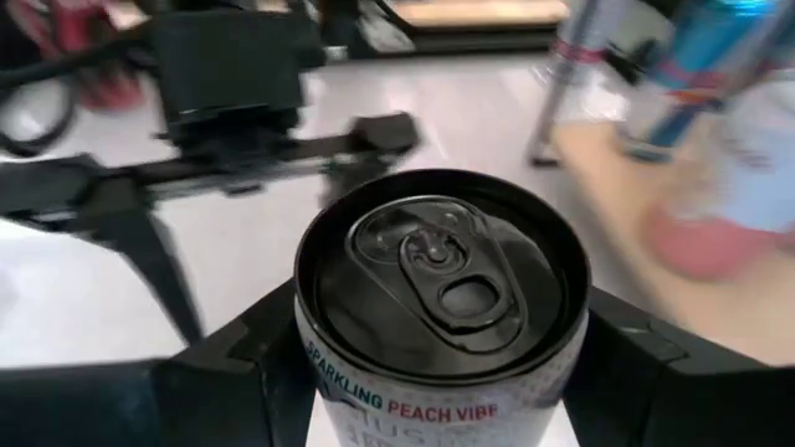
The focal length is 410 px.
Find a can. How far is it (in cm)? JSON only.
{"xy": [722, 26], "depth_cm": 26.3}
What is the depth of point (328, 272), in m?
0.084
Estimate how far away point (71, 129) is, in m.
0.407
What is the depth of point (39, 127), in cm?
40.6
